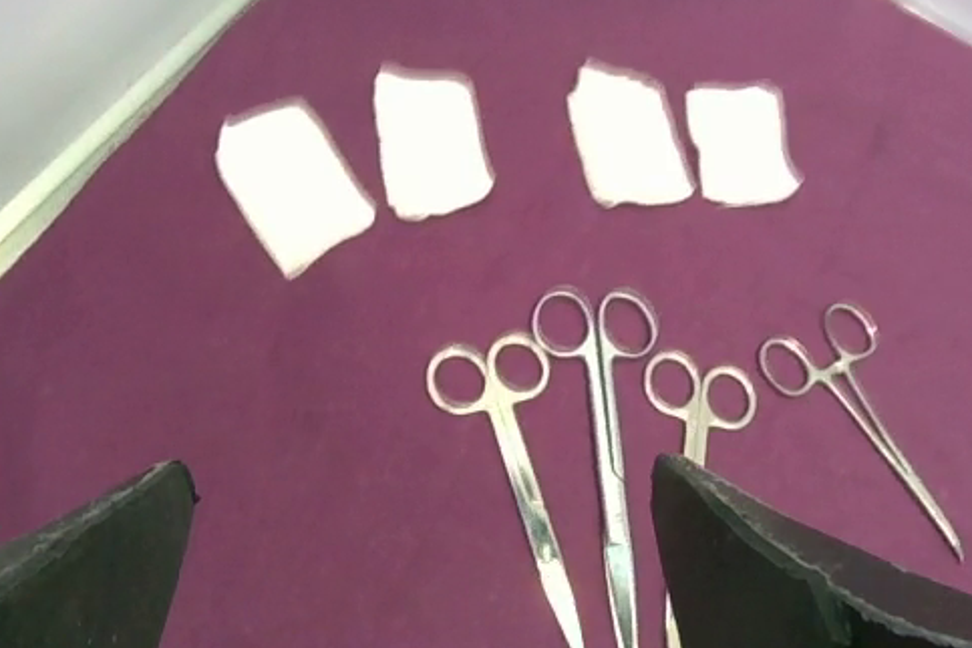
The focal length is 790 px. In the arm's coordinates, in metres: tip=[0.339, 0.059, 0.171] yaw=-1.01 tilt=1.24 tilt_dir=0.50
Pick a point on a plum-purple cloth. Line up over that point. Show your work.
Plum-purple cloth: pixel (361, 646)
Going straight down, the gripper lands at: (366, 569)
Offset right in the picture ≈ -0.001 m
Offset up in the picture ≈ -0.028 m
Picture right, in the arm's axes = (cos(yaw), sin(yaw)) = (cos(-1.01), sin(-1.01)) = (0.532, -0.847)
Picture up, in the arm's axes = (-sin(yaw), cos(yaw)) = (0.847, 0.532)
Move = offset right × picture right + offset up × picture up = -0.001 × (0.532, -0.847) + (-0.028) × (0.847, 0.532) = (-0.024, -0.014) m
Goal = tip + move = (0.339, 0.059) + (-0.024, -0.014) = (0.315, 0.045) m
Distance to move = √((-0.024)² + (-0.014)²) = 0.028 m
Lined up to begin with (within 0.02 m)? 0.028 ≥ 0.02, so no
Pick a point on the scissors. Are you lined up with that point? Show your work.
Scissors: pixel (500, 397)
Going straight down, the gripper lands at: (366, 569)
Offset right in the picture ≈ 0.052 m
Offset up in the picture ≈ 0.069 m
Picture right, in the arm's axes = (cos(yaw), sin(yaw)) = (cos(-1.01), sin(-1.01)) = (0.532, -0.847)
Picture up, in the arm's axes = (-sin(yaw), cos(yaw)) = (0.847, 0.532)
Move = offset right × picture right + offset up × picture up = 0.052 × (0.532, -0.847) + 0.069 × (0.847, 0.532) = (0.086, -0.007) m
Goal = tip + move = (0.339, 0.059) + (0.086, -0.007) = (0.425, 0.052) m
Distance to move = √(0.086² + (-0.007)²) = 0.086 m
Lined up (within 0.02 m)? 0.086 ≥ 0.02, so no
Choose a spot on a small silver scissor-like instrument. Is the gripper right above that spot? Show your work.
Small silver scissor-like instrument: pixel (697, 411)
Going straight down, the gripper lands at: (366, 569)
Offset right in the picture ≈ 0.140 m
Offset up in the picture ≈ 0.068 m
Picture right, in the arm's axes = (cos(yaw), sin(yaw)) = (cos(-1.01), sin(-1.01)) = (0.532, -0.847)
Picture up, in the arm's axes = (-sin(yaw), cos(yaw)) = (0.847, 0.532)
Move = offset right × picture right + offset up × picture up = 0.140 × (0.532, -0.847) + 0.068 × (0.847, 0.532) = (0.132, -0.082) m
Goal = tip + move = (0.339, 0.059) + (0.132, -0.082) = (0.471, -0.023) m
Distance to move = √(0.132² + (-0.082)²) = 0.155 m
Lined up (within 0.02 m)? 0.155 ≥ 0.02, so no
